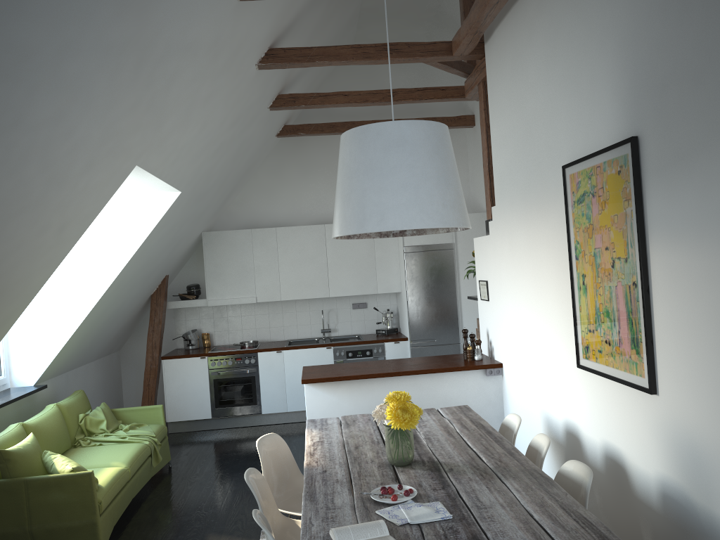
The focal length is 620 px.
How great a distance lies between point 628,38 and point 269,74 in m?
3.49

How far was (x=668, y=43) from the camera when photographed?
2.57 m

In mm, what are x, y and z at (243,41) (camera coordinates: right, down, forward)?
(-829, -1626, 4445)

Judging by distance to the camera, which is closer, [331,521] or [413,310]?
[331,521]

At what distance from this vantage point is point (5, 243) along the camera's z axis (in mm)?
3261

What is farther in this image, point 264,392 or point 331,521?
point 264,392

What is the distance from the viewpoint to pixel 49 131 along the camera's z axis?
9.55 feet

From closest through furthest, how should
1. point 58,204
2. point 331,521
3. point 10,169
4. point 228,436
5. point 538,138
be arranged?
point 331,521
point 10,169
point 58,204
point 538,138
point 228,436

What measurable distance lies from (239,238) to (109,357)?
214 cm

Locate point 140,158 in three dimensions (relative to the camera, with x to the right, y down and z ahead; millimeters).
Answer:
(-1467, -746, 4175)

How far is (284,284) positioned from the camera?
25.2 ft

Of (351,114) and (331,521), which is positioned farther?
(351,114)

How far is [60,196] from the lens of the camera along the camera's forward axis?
348 centimetres

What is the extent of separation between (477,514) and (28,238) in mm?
2758

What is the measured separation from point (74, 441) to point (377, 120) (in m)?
4.92

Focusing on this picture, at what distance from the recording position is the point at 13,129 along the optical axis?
104 inches

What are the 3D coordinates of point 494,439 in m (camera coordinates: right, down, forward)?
(0.75, 0.95, 3.49)

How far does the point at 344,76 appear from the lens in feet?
26.9

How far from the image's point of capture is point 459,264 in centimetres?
755

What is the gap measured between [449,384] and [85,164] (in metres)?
3.27

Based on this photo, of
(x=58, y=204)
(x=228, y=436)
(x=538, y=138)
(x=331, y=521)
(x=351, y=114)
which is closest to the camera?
(x=331, y=521)

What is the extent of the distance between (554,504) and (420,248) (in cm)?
510

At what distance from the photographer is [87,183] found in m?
3.67
